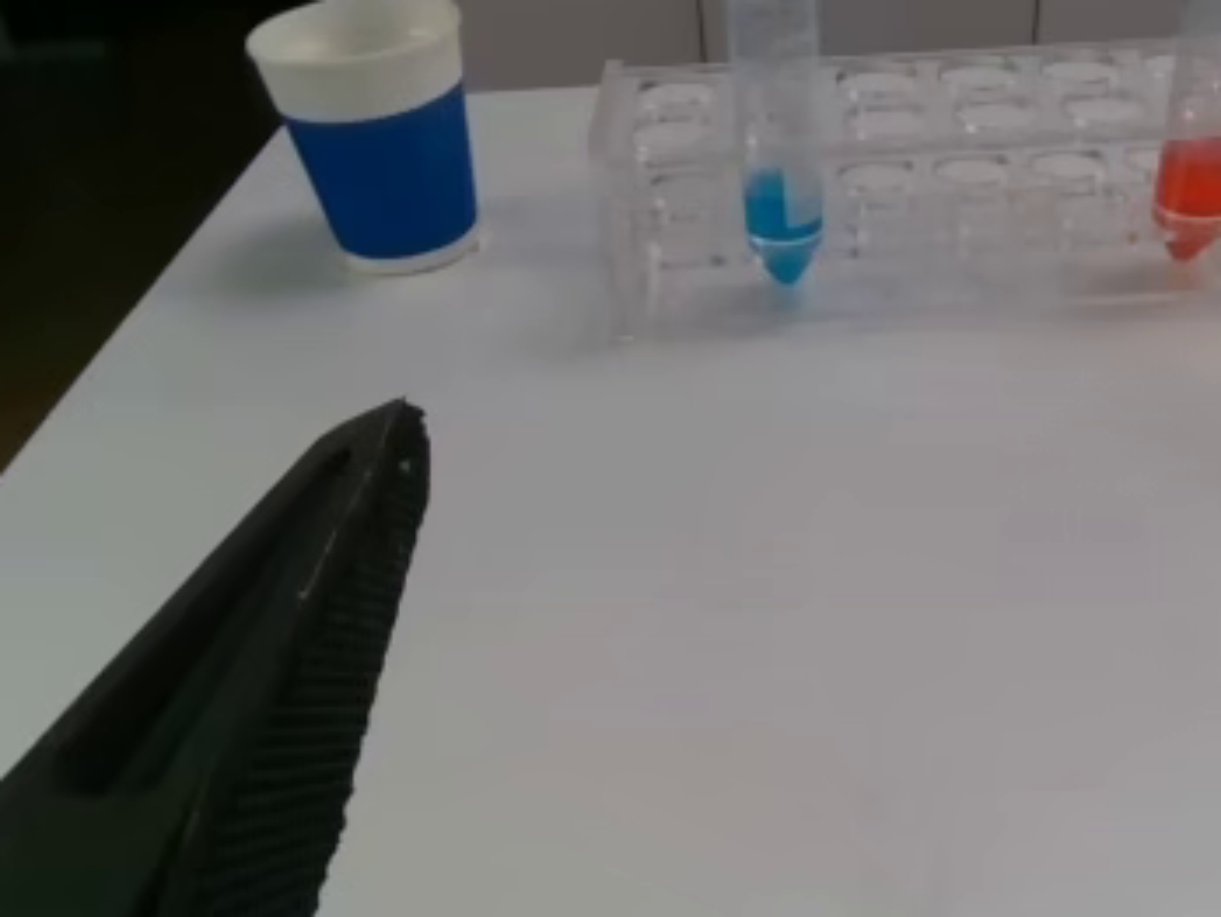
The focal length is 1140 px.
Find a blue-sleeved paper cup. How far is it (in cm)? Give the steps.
Pixel: (365, 89)
Edge pixels: (296, 140), (467, 126)
Apparent size = sqrt((467 - 296)^2 + (140 - 126)^2) = 172 px
Real size: about 6.3 cm
Distance from the camera = focal length * real size / apparent size = 1140 * 6.3 / 172 = 41.8 cm
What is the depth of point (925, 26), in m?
1.34
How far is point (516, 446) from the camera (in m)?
0.37
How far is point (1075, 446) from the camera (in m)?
0.36
